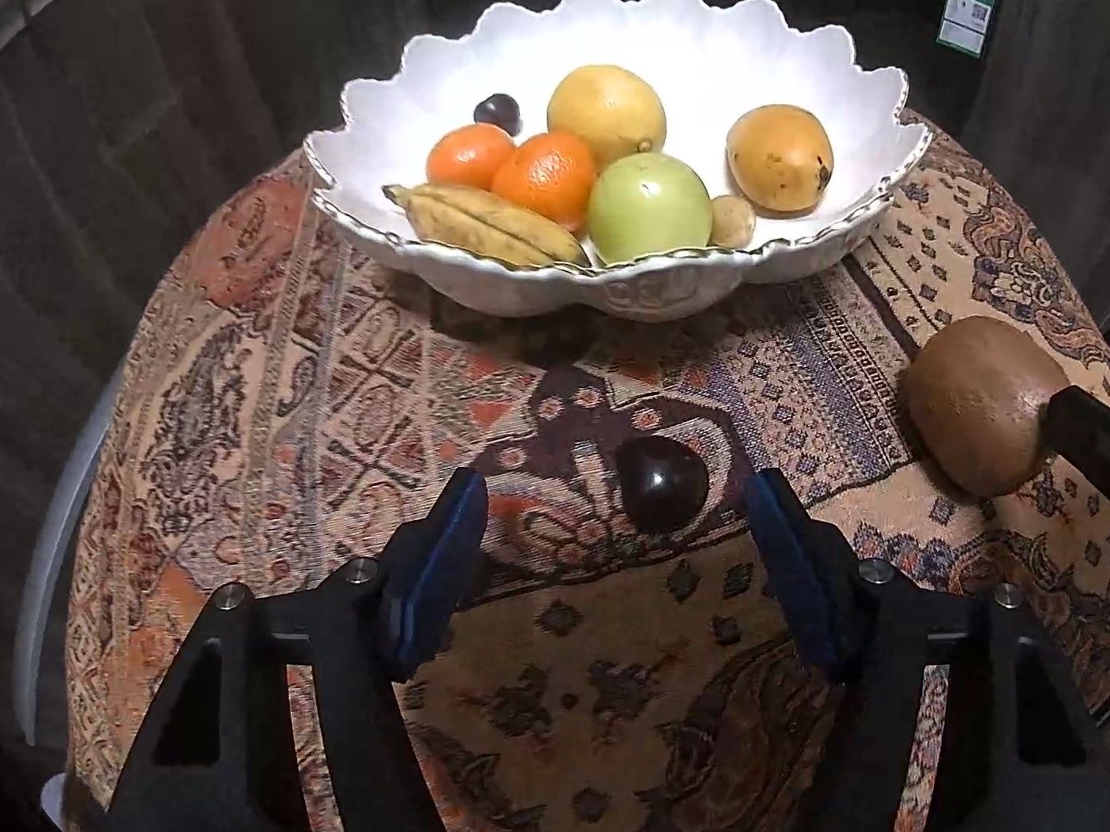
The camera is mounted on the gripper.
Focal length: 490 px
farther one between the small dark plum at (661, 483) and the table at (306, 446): table
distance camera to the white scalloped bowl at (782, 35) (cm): 24.0
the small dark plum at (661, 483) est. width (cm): 2.6
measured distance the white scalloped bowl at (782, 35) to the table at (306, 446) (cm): 33.4
